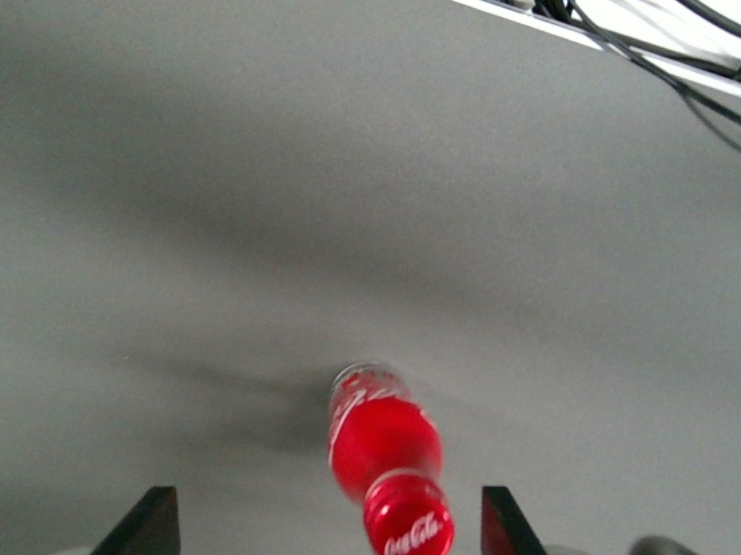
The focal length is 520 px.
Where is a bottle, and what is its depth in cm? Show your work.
Location: (383, 439)
Edge pixels: (343, 491), (439, 441)
Size in pixels = sqrt((439 - 343)**2 + (491 - 441)**2) = 108 px
Actual size ~ 4.4 cm
Distance = focal length * actual size / size in pixels = 520 * 4.4 / 108 = 21.2 cm
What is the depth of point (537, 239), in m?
0.34
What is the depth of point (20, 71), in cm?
30.8
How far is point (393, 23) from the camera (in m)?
0.32
